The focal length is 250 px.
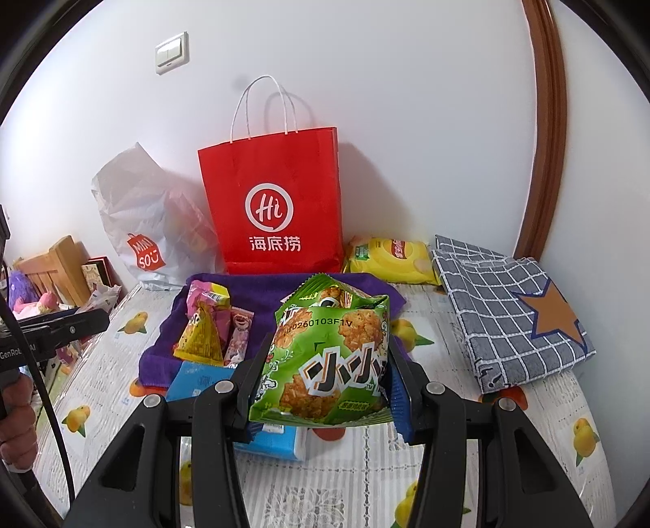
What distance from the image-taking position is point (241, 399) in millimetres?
71

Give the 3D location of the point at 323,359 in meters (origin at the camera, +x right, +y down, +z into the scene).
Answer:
(-0.002, 0.026, 0.076)

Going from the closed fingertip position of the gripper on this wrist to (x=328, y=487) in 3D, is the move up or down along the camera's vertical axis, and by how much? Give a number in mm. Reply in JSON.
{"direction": "down", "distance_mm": 172}

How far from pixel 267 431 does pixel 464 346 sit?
28.9cm

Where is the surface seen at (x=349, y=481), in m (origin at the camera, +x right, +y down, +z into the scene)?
(0.019, 0.204, 0.186)

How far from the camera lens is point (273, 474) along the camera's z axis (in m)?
0.192

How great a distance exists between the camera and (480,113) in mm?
349

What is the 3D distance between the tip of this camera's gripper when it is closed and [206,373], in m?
0.187

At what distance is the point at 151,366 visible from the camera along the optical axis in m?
0.270

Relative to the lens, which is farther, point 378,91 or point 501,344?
point 378,91

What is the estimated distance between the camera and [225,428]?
61 millimetres

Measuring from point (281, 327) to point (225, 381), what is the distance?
30mm

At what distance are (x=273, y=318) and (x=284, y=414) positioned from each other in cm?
33.1

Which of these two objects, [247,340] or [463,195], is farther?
[463,195]

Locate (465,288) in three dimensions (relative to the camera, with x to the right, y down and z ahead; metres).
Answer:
(0.216, 0.020, 0.358)

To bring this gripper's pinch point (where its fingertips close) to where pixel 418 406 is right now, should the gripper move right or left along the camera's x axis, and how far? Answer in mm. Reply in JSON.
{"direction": "right", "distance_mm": 26}

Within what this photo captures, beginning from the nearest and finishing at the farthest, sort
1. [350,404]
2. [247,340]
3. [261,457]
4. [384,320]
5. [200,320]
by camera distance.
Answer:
[350,404]
[384,320]
[261,457]
[200,320]
[247,340]

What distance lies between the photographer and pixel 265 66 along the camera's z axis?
32.8 cm

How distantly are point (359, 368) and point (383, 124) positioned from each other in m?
0.450

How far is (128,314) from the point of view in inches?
15.63

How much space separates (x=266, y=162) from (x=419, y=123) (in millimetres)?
290

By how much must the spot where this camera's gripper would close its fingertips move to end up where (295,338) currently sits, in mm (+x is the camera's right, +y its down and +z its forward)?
(-13, -15, -46)

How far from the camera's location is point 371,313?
9.1 centimetres

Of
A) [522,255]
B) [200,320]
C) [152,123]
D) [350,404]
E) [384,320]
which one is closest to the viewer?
[350,404]

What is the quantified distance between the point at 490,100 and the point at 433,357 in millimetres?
495

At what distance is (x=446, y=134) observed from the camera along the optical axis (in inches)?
15.32

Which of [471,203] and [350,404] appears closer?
[350,404]
